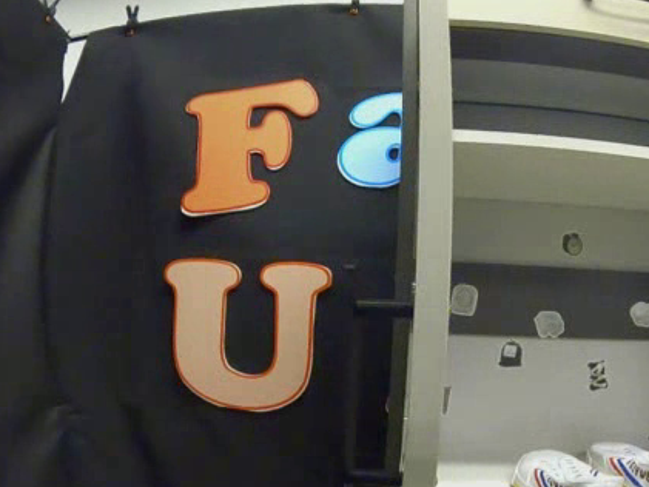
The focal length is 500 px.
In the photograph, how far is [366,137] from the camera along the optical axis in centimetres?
100.1

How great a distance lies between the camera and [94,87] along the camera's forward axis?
1.111 meters

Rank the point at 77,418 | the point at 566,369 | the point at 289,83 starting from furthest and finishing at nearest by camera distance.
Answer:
the point at 289,83, the point at 77,418, the point at 566,369

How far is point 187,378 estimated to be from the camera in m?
0.938

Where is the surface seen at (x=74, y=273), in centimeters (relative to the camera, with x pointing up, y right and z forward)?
(-5.9, -53.5, 96.0)

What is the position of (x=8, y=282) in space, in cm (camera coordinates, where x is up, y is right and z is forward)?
(-6.6, -62.0, 82.2)

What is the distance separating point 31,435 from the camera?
30.28 inches

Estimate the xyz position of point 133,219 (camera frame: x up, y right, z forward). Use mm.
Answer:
(69, -424, 1038)

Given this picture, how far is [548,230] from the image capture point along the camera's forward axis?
0.735 metres

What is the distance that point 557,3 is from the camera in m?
0.501

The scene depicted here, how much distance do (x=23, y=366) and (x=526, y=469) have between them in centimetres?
89.8

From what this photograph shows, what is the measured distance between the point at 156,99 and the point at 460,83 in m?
0.748

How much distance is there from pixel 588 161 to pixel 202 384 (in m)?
0.817

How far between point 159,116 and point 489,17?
0.824 metres

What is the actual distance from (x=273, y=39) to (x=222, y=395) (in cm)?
94.7

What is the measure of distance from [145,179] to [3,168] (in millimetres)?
326

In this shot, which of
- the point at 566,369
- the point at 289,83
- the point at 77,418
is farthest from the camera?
the point at 289,83

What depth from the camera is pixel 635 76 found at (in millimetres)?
560

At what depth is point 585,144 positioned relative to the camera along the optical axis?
0.468 meters

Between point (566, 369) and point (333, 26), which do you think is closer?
point (566, 369)

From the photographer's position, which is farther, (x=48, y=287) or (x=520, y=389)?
(x=48, y=287)

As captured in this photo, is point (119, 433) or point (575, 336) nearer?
point (575, 336)

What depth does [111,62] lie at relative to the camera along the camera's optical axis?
1.151 m
